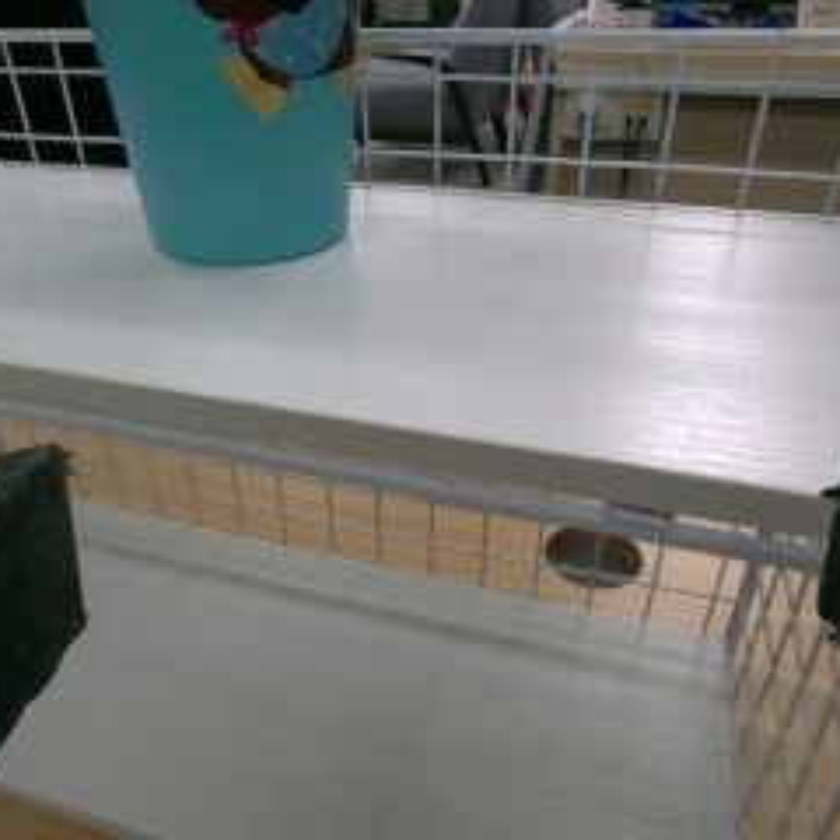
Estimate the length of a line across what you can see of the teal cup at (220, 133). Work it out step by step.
Physical size ≈ 6.0 cm
Opposite edges: (124, 133), (351, 133)
Size in pixels = 351 - 124 = 227 px
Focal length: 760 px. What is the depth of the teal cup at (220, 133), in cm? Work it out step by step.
Depth = focal length × physical size / size in pixels = 760 × 6.0 / 227 = 20.1 cm
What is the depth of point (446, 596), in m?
0.368
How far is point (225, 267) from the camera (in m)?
0.214
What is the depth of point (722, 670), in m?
0.323
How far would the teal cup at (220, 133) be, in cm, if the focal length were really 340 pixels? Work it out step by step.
Depth = focal length × physical size / size in pixels = 340 × 6.0 / 227 = 9.0 cm
